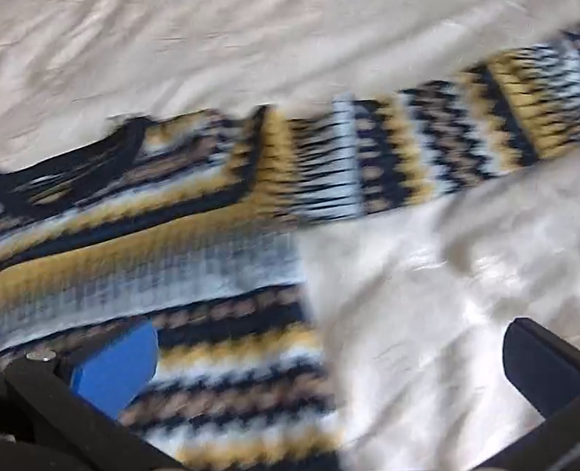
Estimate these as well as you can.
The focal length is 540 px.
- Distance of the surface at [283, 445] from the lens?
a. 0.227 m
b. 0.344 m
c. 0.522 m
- b. 0.344 m
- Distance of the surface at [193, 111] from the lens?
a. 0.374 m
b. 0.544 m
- b. 0.544 m
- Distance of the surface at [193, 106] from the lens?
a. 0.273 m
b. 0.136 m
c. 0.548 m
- c. 0.548 m
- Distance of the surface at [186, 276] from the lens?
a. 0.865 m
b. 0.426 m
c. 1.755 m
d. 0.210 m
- b. 0.426 m
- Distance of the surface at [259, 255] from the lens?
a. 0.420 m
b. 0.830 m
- a. 0.420 m
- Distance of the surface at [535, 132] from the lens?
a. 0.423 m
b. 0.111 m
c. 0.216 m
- a. 0.423 m
